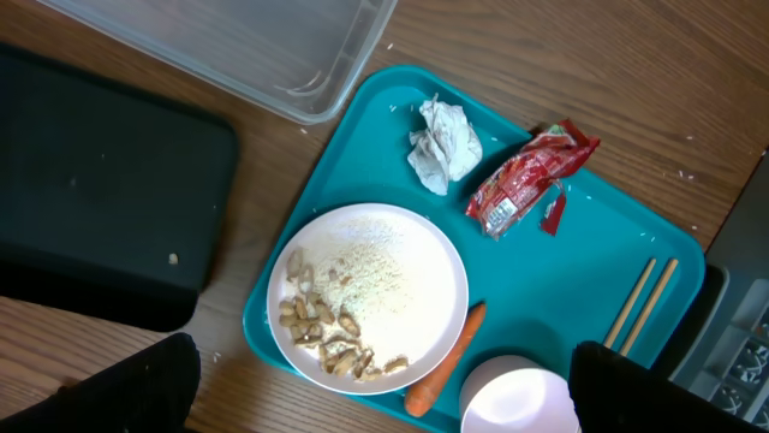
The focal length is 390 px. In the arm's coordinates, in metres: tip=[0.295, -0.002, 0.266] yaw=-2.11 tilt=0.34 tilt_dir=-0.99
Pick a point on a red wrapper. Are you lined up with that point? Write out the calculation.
Red wrapper: at (550, 158)
Going straight down, the gripper lands at: (340, 211)
Offset right in the picture: about 0.190 m
Offset up in the picture: about 0.049 m
Picture right, in the arm's axes = (cos(yaw), sin(yaw)) = (cos(-2.11), sin(-2.11)) = (-0.513, -0.858)
Picture up, in the arm's axes = (-sin(yaw), cos(yaw)) = (0.858, -0.513)
Move = offset right * picture right + offset up * picture up = 0.190 * (-0.513, -0.858) + 0.049 * (0.858, -0.513) = (-0.055, -0.188) m
Target = tip + move = (0.295, -0.002) + (-0.055, -0.188) = (0.240, -0.190) m
Length of the move = sqrt((-0.055)^2 + (-0.188)^2) = 0.196 m
Lined up (within 0.02 m)? 0.196 >= 0.02, so no
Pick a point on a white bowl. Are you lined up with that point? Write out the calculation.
White bowl: at (436, 254)
Going straight down, the gripper lands at: (340, 211)
Offset right in the picture: about 0.090 m
Offset up in the picture: about -0.042 m
Picture right, in the arm's axes = (cos(yaw), sin(yaw)) = (cos(-2.11), sin(-2.11)) = (-0.513, -0.858)
Picture up, in the arm's axes = (-sin(yaw), cos(yaw)) = (0.858, -0.513)
Move = offset right * picture right + offset up * picture up = 0.090 * (-0.513, -0.858) + (-0.042) * (0.858, -0.513) = (-0.082, -0.056) m
Target = tip + move = (0.295, -0.002) + (-0.082, -0.056) = (0.213, -0.058) m
Length of the move = sqrt((-0.082)^2 + (-0.056)^2) = 0.099 m
Lined up (within 0.02 m)? 0.099 >= 0.02, so no
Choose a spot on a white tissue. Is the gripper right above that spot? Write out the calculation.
White tissue: at (447, 154)
Going straight down, the gripper lands at: (340, 211)
Offset right in the picture: about 0.089 m
Offset up in the picture: about 0.051 m
Picture right, in the arm's axes = (cos(yaw), sin(yaw)) = (cos(-2.11), sin(-2.11)) = (-0.513, -0.858)
Picture up, in the arm's axes = (-sin(yaw), cos(yaw)) = (0.858, -0.513)
Move = offset right * picture right + offset up * picture up = 0.089 * (-0.513, -0.858) + 0.051 * (0.858, -0.513) = (-0.002, -0.103) m
Target = tip + move = (0.295, -0.002) + (-0.002, -0.103) = (0.293, -0.105) m
Length of the move = sqrt((-0.002)^2 + (-0.103)^2) = 0.103 m
Lined up (within 0.02 m)? 0.103 >= 0.02, so no
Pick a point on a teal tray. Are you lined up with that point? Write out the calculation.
Teal tray: at (554, 283)
Going straight down, the gripper lands at: (340, 211)
Offset right in the picture: about 0.220 m
Offset up in the picture: about -0.078 m
Picture right, in the arm's axes = (cos(yaw), sin(yaw)) = (cos(-2.11), sin(-2.11)) = (-0.513, -0.858)
Picture up, in the arm's axes = (-sin(yaw), cos(yaw)) = (0.858, -0.513)
Move = offset right * picture right + offset up * picture up = 0.220 * (-0.513, -0.858) + (-0.078) * (0.858, -0.513) = (-0.180, -0.149) m
Target = tip + move = (0.295, -0.002) + (-0.180, -0.149) = (0.115, -0.151) m
Length of the move = sqrt((-0.180)^2 + (-0.149)^2) = 0.234 m
Lined up (within 0.02 m)? 0.234 >= 0.02, so no
